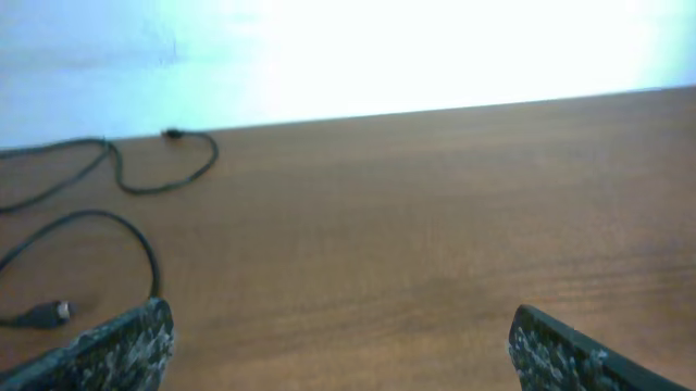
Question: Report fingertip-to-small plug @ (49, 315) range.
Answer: 0.33 m

